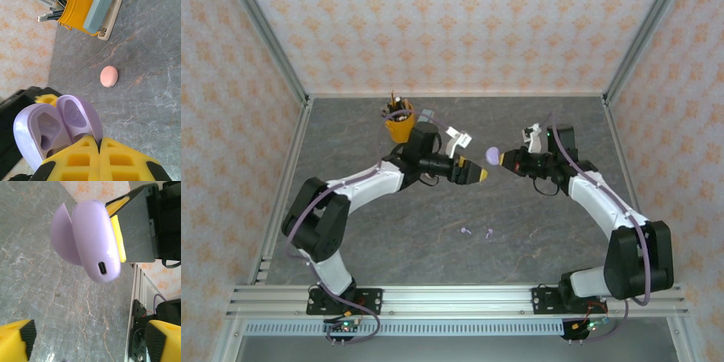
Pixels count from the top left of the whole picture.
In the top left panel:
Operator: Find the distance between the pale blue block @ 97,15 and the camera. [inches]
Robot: Approximately 13.4 inches.
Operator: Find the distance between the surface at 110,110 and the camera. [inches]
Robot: Approximately 13.4 inches.
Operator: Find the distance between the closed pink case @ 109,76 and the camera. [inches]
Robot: Approximately 12.9 inches.
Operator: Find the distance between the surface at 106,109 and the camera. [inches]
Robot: Approximately 13.8 inches.
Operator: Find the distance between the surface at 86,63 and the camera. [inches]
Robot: Approximately 18.0 inches.
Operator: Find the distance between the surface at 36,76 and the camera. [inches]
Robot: Approximately 30.7 inches.
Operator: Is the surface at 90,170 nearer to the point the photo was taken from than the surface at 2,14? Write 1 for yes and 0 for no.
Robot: 1
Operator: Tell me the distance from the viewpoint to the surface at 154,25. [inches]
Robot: Maybe 10.6 inches.
